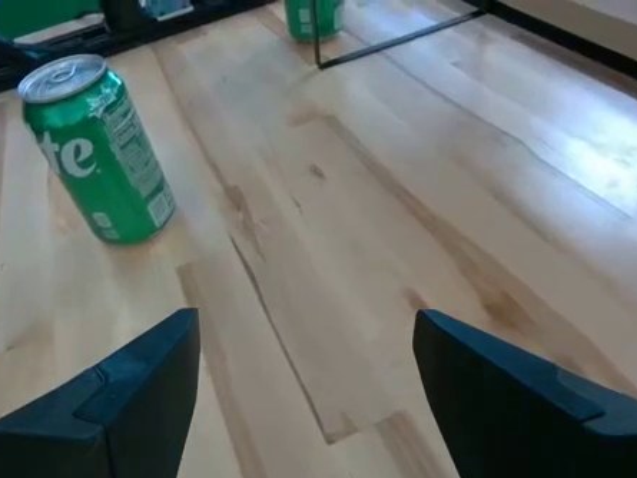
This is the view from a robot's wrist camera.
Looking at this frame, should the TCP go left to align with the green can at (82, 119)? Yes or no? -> Yes.
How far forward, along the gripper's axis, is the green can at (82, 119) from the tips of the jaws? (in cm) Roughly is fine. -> Projected onto the approach axis, the distance from the fingertips to the green can at (82, 119) comes to 18 centimeters.
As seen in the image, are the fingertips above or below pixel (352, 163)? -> In the image, the fingertips are below pixel (352, 163).
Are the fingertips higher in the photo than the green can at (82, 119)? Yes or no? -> No.
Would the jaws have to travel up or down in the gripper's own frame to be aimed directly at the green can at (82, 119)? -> To aim directly at the green can at (82, 119), the end effector must shift, in its own frame, up.
